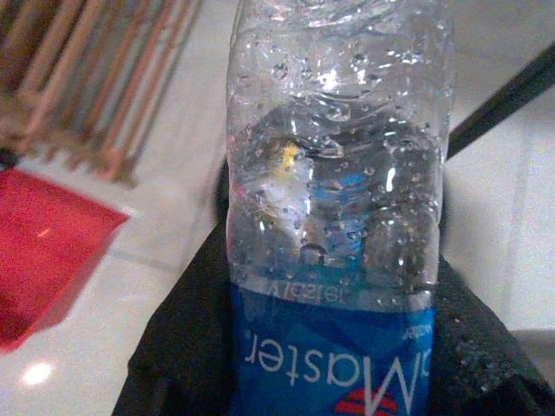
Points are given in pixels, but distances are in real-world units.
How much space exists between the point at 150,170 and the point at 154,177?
16mm

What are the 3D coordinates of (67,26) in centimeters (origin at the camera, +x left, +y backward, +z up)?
(23.3, -38.4, 20.2)

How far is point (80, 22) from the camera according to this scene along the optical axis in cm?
37.7

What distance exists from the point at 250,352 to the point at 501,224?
69.3 cm

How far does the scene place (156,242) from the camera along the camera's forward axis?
0.618 meters

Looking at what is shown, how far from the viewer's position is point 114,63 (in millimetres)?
622

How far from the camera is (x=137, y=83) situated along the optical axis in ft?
2.044

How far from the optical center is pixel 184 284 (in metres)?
0.071

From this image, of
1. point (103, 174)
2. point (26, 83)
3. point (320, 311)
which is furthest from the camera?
point (103, 174)

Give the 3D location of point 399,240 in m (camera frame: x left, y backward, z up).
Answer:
(-0.021, -0.062, -0.006)

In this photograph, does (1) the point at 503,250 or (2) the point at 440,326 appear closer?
(2) the point at 440,326

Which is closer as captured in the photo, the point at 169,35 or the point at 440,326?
the point at 440,326

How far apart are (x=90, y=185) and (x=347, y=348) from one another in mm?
680

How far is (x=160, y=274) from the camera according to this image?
0.608 metres

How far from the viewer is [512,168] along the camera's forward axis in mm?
645

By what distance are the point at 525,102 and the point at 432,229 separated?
13.74 inches

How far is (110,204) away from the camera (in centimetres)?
63.1
